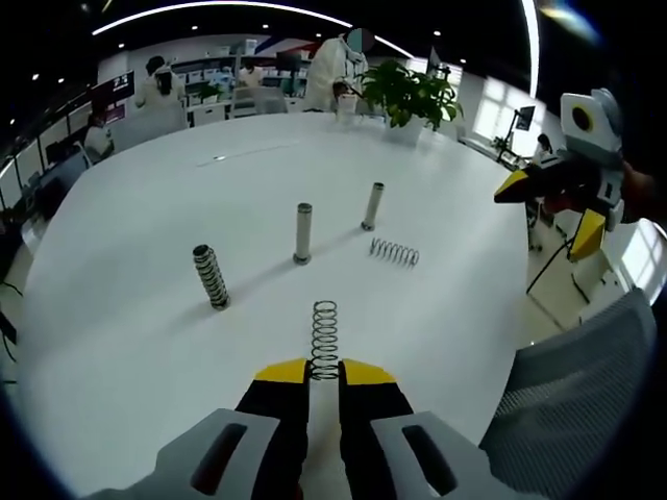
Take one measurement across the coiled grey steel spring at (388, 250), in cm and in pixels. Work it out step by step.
Physical size ≈ 5.5 cm
Edge pixels: (371, 245), (418, 259)
Apparent size = √((418 − 371)² + (259 − 245)²) = 49 px
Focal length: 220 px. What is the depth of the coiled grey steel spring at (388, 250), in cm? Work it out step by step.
Distance = focal length × physical size / apparent size = 220 × 5.5 / 49 = 24.7 cm
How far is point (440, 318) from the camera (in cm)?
17.9
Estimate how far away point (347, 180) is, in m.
0.359
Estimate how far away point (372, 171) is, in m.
0.414
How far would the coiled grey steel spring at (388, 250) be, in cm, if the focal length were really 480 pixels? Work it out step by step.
Distance = focal length × physical size / apparent size = 480 × 5.5 / 49 = 53.9 cm
